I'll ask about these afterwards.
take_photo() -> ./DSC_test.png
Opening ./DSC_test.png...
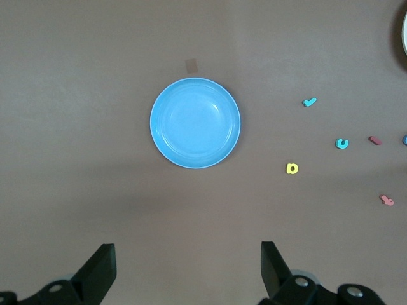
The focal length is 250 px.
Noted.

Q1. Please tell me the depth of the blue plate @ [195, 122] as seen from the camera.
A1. approximately 55.5 cm

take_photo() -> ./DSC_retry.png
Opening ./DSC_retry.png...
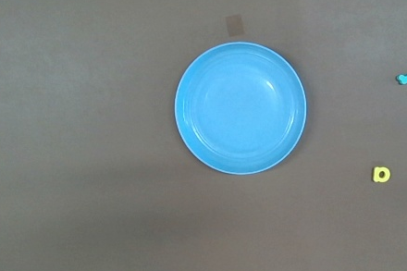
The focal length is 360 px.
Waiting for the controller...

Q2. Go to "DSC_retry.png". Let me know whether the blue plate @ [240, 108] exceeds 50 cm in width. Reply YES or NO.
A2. NO

